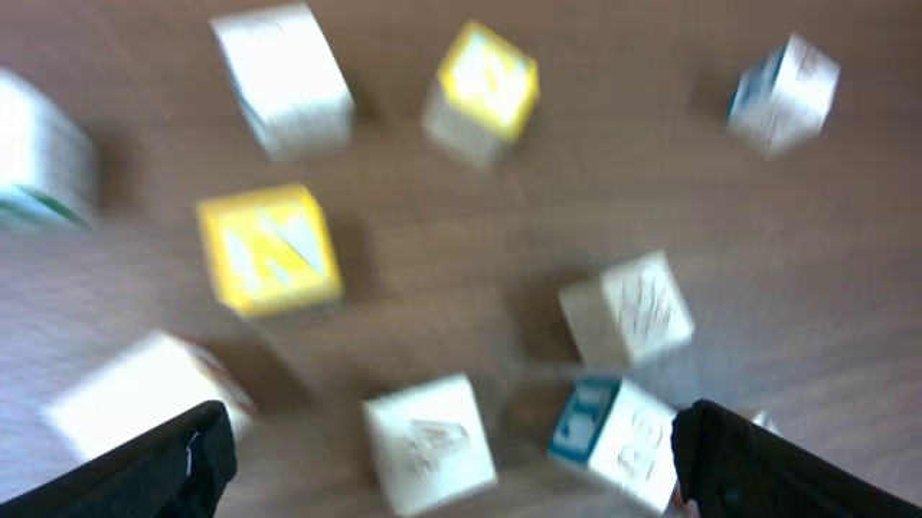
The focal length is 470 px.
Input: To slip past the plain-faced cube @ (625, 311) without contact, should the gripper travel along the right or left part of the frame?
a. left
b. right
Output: a. left
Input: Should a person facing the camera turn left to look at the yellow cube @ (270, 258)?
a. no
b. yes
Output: a. no
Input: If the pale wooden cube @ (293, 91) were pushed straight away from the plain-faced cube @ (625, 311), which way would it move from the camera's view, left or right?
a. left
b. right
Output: a. left
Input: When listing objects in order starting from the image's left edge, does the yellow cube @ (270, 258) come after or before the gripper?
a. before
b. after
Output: a. before
